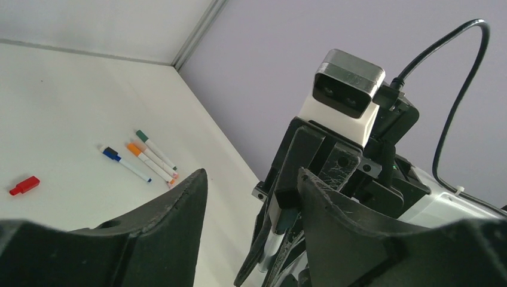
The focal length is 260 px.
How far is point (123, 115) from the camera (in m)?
0.585
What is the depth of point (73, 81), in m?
0.549
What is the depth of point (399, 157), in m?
0.325
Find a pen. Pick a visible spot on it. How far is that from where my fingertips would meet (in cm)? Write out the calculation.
Where the fingertips would meet: at (252, 175), depth ≈ 14.9 cm
Pen: at (110, 152), depth ≈ 48.6 cm
Ahead = object depth - fingertip depth = 48.6 - 14.9 = 33.7 cm
Right of the fingertips ≈ -27.4 cm
Down from the fingertips ≈ -0.2 cm
Distance = sqrt(ahead^2 + right^2 + down^2) = sqrt(33.7^2 + (-27.4)^2 + (-0.2)^2) = 43.4 cm
